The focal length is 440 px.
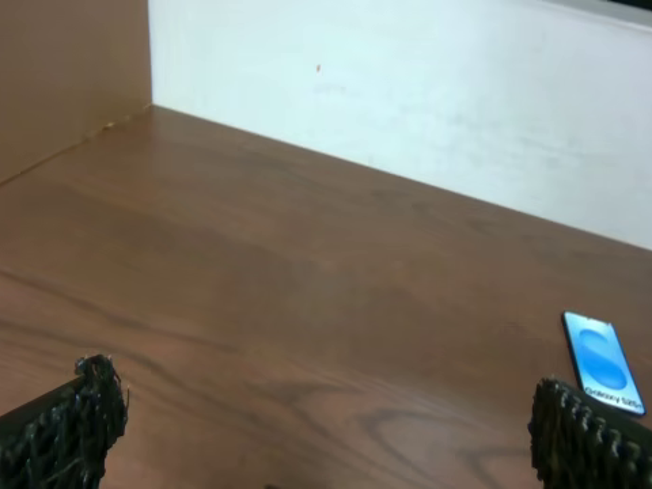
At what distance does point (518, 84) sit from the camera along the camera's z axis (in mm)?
752

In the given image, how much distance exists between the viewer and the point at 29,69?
62.7 cm

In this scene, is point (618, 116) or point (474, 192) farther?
point (474, 192)

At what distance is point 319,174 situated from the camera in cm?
84.3

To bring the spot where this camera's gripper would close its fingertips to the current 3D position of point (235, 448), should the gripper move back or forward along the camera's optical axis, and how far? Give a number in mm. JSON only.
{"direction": "forward", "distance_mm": 313}

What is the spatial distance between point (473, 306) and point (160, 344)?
41.8cm

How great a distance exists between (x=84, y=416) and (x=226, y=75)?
34.62 inches

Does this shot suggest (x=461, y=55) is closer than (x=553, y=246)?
Yes

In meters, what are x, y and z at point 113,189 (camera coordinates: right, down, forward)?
(-0.331, -0.086, 0.685)

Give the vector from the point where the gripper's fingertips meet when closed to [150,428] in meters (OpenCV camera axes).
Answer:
(-0.163, 0.137, 0.313)

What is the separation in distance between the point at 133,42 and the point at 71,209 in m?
0.384

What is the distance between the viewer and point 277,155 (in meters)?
0.870

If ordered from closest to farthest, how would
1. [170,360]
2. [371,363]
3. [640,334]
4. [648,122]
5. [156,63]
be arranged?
1. [170,360]
2. [371,363]
3. [640,334]
4. [648,122]
5. [156,63]

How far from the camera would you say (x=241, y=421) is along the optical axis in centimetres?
43.0

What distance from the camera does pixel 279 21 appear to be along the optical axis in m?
0.792

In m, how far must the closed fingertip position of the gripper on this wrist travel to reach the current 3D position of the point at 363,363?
0.433

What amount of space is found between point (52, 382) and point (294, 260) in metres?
0.324

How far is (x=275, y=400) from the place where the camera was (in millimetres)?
456

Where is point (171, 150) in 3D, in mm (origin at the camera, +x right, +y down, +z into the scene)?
(-284, -174, 812)

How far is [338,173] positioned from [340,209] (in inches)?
5.01

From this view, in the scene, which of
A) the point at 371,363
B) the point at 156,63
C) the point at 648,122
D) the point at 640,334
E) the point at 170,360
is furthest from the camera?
the point at 156,63

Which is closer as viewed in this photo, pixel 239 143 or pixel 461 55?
pixel 461 55

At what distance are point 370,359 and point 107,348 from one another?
28.9 cm

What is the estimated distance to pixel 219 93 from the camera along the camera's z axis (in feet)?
2.933

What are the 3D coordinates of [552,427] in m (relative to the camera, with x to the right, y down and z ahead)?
(0.046, 0.037, 0.089)

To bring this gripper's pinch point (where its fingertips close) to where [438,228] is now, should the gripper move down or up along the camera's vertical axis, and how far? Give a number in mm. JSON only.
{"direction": "up", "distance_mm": 61}

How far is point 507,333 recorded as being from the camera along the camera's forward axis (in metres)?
0.598
